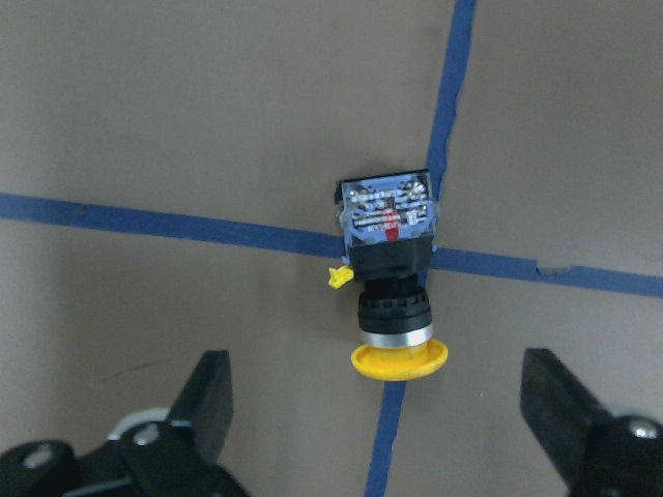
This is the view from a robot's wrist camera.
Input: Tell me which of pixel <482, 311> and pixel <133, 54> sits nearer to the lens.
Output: The closer one is pixel <133, 54>.
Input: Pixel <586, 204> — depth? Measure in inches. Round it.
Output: Maybe 8in.
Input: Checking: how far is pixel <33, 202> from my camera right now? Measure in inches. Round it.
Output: 7in.
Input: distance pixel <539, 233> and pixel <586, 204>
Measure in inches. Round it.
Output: Best guess: 1in.
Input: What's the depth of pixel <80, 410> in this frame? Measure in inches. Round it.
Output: Around 8in.
